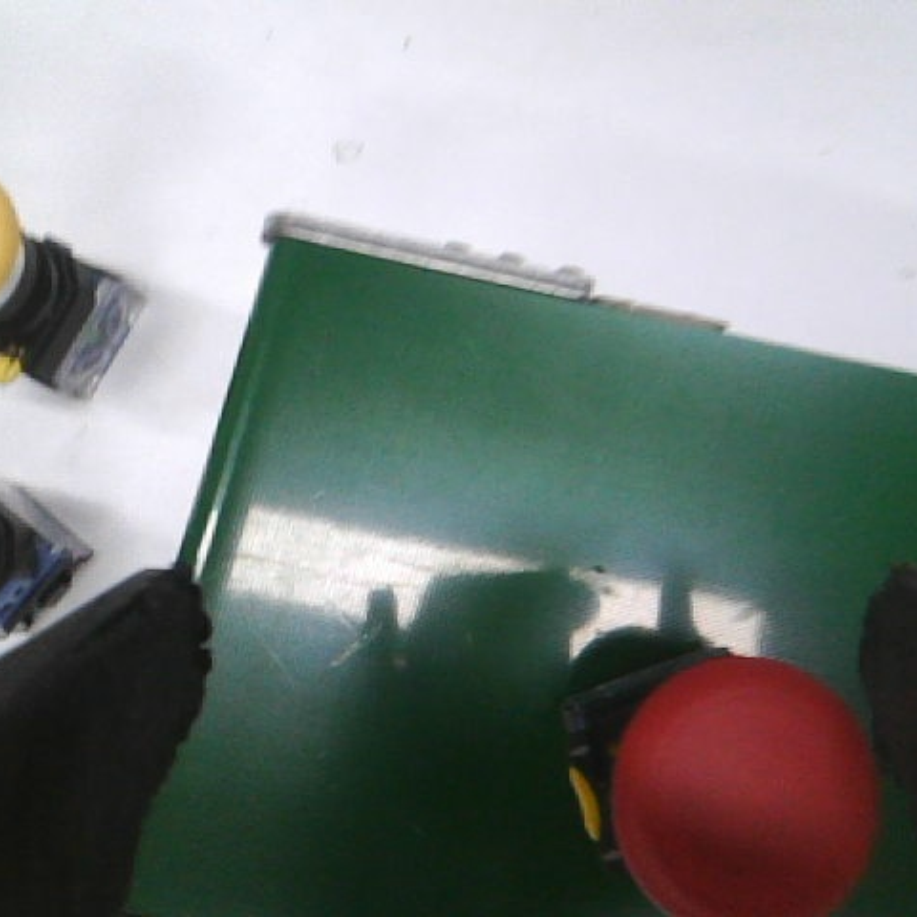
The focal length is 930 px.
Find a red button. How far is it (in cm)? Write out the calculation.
Pixel: (744, 797)
Edge pixels: (614, 787), (877, 787)
Size in the image = 877 − 614 = 263 px
Physical size ≈ 3.8 cm
Depth = focal length × physical size / size in the image = 930 × 3.8 / 263 = 13.4 cm
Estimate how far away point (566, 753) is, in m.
0.202
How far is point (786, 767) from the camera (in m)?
0.134
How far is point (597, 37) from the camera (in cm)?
30.8
